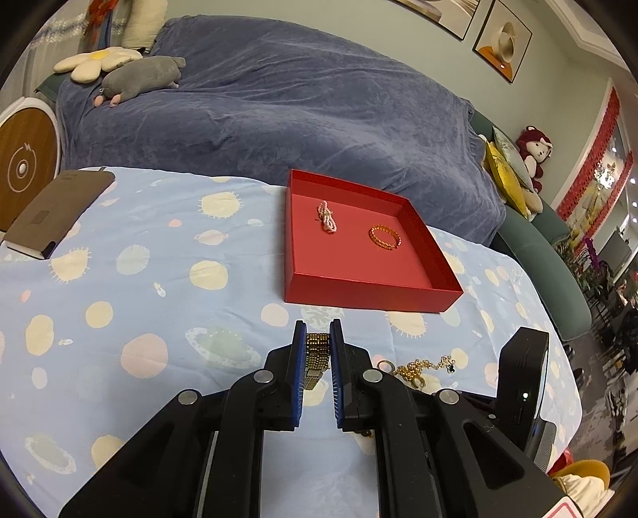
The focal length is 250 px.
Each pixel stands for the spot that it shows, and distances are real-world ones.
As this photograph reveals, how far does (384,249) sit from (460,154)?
4.020 ft

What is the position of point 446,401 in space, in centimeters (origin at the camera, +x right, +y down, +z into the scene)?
(3.8, 4.1, 6.1)

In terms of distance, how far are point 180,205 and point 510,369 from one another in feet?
1.335

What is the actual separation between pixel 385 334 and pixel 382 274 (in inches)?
4.01

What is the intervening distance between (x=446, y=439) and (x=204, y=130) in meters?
0.905

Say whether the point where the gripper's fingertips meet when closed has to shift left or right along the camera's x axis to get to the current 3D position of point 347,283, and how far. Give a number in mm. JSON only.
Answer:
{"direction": "right", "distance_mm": 29}

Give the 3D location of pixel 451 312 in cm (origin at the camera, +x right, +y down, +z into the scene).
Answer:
(20.8, 7.1, 35.2)

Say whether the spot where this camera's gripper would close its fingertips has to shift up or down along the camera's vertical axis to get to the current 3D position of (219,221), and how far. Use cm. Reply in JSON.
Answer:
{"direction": "up", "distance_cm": 9.9}

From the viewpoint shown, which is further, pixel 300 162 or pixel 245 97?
pixel 245 97

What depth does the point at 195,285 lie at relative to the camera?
0.797 feet

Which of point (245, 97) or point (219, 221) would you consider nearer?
point (219, 221)

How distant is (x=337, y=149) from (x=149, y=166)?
2.248 feet

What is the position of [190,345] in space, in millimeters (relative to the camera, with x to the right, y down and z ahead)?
(-120, 71, 196)

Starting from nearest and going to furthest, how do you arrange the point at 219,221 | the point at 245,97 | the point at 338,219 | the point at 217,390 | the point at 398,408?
the point at 398,408
the point at 217,390
the point at 219,221
the point at 338,219
the point at 245,97

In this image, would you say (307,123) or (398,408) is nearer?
(398,408)

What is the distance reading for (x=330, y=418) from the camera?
0.194 meters

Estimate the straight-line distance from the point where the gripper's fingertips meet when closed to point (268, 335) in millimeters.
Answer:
121

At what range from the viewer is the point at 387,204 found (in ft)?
1.529

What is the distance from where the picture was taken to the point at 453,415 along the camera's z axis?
5.4cm

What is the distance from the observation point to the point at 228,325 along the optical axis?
0.743 ft

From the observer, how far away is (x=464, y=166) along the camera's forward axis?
3.700 ft

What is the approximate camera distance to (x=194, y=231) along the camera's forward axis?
293mm

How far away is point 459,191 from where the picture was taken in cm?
96.5

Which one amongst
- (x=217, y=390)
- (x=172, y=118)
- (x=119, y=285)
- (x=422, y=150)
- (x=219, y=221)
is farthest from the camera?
(x=422, y=150)

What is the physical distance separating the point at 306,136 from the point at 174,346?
779mm

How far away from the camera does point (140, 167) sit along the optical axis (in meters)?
0.670

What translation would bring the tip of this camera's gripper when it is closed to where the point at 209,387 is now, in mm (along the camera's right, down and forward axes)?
(-94, 67, 48)
